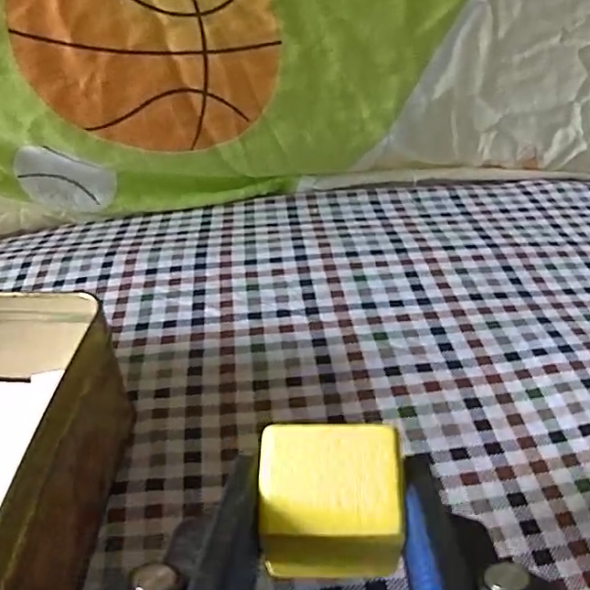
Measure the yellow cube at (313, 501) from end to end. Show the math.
True size ≈ 2.7 cm
Opposite edges: (260, 501), (403, 501)
Size in pixels = 403 − 260 = 143 px
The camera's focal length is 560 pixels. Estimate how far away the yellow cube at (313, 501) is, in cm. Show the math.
Depth = focal length × true size ÷ size in pixels = 560 × 2.7 ÷ 143 = 10.6 cm
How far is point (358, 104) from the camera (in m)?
0.320
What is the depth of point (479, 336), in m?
0.251
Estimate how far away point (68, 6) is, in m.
0.238
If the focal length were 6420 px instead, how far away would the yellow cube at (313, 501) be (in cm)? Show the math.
Depth = focal length × true size ÷ size in pixels = 6420 × 2.7 ÷ 143 = 121.2 cm
